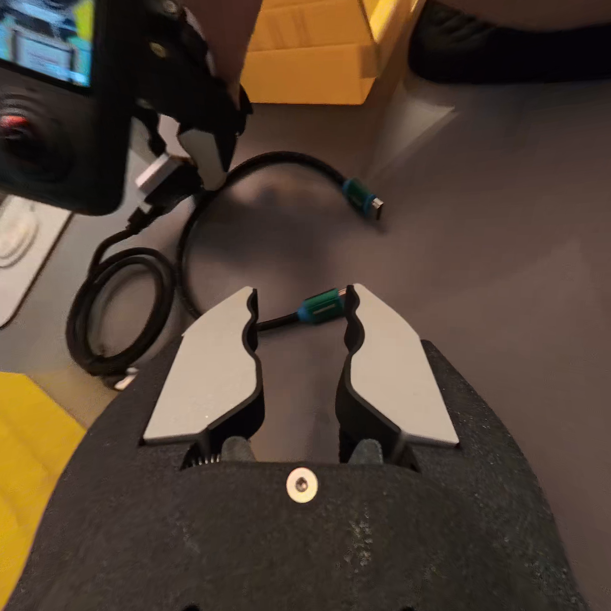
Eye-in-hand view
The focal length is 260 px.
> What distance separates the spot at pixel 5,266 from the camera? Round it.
~0.34 m.
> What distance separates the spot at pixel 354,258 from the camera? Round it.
~0.20 m.
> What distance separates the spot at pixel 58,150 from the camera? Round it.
~0.09 m.
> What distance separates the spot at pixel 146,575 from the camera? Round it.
~0.04 m.
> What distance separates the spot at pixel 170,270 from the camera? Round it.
~0.23 m.
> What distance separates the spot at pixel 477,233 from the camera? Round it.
~0.17 m.
